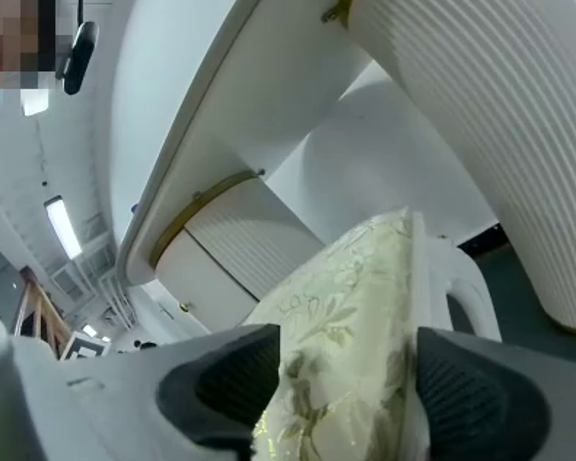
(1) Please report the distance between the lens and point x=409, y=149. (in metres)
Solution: 0.538
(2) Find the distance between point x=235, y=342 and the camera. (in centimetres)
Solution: 7.6
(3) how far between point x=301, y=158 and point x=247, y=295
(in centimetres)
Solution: 48.6
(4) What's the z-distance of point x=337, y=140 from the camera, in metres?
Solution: 0.639
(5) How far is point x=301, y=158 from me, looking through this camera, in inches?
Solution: 28.7
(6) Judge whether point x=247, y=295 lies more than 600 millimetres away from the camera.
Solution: No.
